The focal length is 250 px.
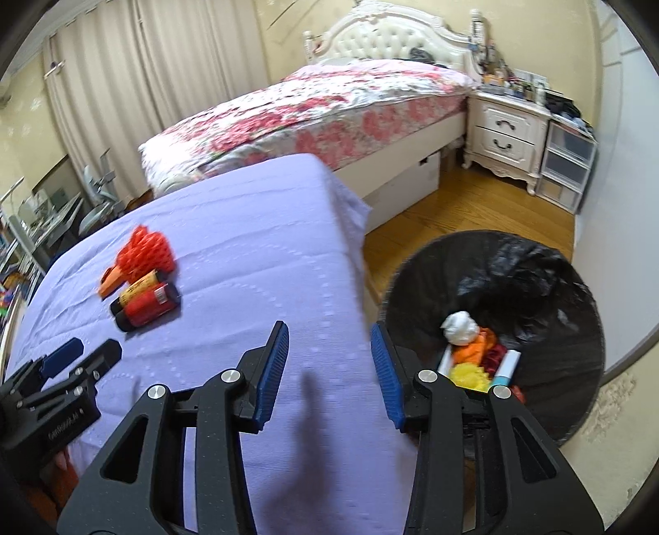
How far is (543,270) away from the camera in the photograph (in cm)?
23.7

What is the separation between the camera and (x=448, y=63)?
4.139 ft

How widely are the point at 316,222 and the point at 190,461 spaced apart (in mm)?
210

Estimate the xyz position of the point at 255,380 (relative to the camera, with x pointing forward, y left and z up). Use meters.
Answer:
(0.076, 0.025, -0.038)

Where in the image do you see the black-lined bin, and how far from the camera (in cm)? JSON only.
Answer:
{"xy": [536, 288], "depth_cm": 24.0}

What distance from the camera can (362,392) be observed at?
12.0 cm

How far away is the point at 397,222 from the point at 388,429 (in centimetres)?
116.3

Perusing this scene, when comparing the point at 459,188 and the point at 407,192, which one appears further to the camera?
the point at 459,188

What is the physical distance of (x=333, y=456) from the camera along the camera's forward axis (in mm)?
97

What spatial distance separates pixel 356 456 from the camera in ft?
0.32

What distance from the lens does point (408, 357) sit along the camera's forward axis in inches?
3.46

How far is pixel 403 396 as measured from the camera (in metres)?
0.07

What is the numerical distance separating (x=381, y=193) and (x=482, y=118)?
91.1cm

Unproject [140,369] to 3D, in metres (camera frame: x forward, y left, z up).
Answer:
(0.144, 0.148, -0.081)

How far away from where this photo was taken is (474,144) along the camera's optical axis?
1.30 m

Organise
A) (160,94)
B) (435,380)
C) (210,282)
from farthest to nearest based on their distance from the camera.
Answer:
(160,94)
(210,282)
(435,380)

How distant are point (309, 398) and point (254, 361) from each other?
0.173 feet
